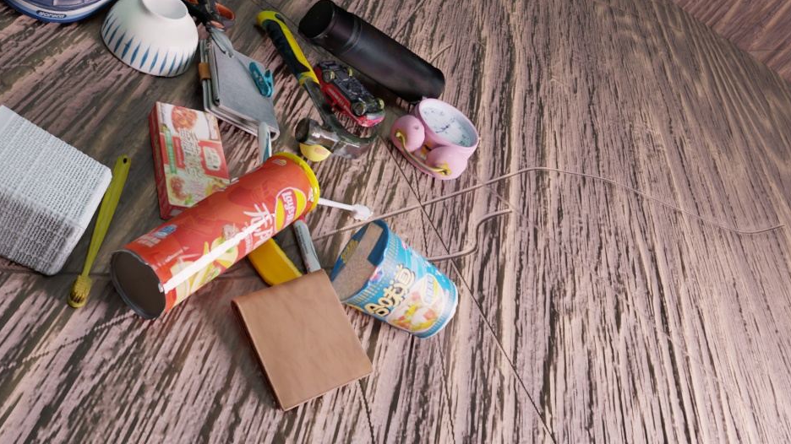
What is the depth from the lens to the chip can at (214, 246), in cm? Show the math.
Edges: (119, 295), (313, 172)
Actual size across the line of sight: about 21.7 cm
Apparent size = sqrt((313 - 119)^2 + (295 - 172)^2) = 230 px
Focal length: about 780 px
Distance = focal length * actual size / apparent size = 780 * 21.7 / 230 = 73.6 cm
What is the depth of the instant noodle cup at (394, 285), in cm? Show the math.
Edges: (346, 244), (443, 328)
Actual size across the line of sight: about 13.5 cm
Apparent size = sqrt((443 - 346)^2 + (328 - 244)^2) = 128 px
Distance = focal length * actual size / apparent size = 780 * 13.5 / 128 = 82.3 cm
